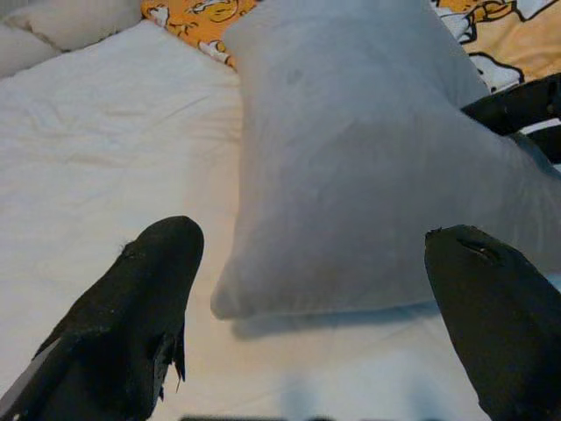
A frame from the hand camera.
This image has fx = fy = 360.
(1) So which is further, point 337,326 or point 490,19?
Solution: Point 490,19.
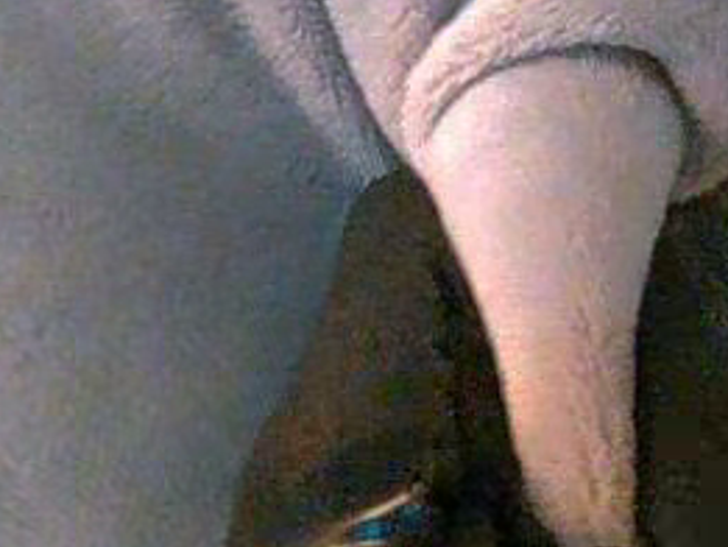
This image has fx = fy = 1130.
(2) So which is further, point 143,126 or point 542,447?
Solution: Point 143,126.
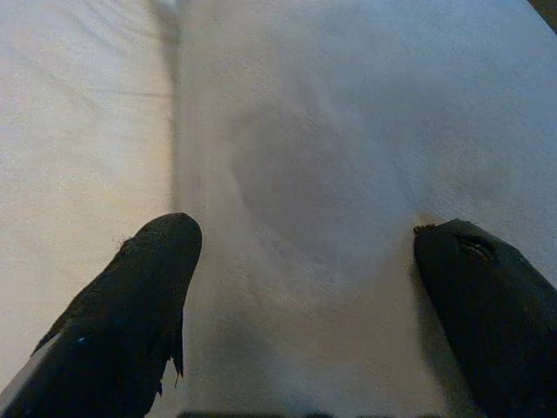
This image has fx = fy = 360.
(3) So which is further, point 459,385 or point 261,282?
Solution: Point 261,282.
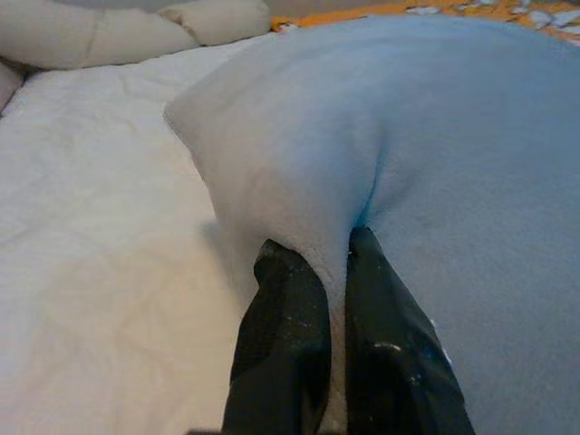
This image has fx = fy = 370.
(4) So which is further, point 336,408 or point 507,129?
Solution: Point 507,129.
